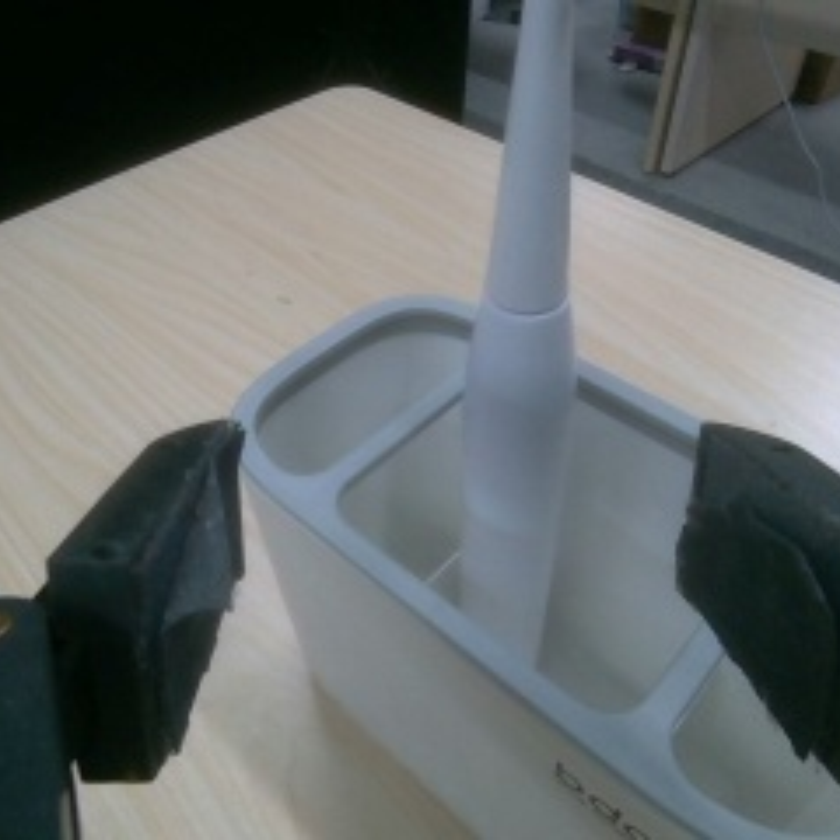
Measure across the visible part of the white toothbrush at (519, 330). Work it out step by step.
Physical size ≈ 1.9 cm
Opposite edges: (474, 330), (572, 330)
Apparent size = 572 - 474 = 98 px
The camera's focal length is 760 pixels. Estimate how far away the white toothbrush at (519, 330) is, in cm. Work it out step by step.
Distance = focal length × physical size / apparent size = 760 × 1.9 / 98 = 14.7 cm
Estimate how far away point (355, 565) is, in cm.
14.8
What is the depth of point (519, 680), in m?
0.130
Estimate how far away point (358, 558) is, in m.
0.148
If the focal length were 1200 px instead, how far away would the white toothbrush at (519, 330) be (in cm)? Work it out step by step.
Distance = focal length × physical size / apparent size = 1200 × 1.9 / 98 = 23.3 cm
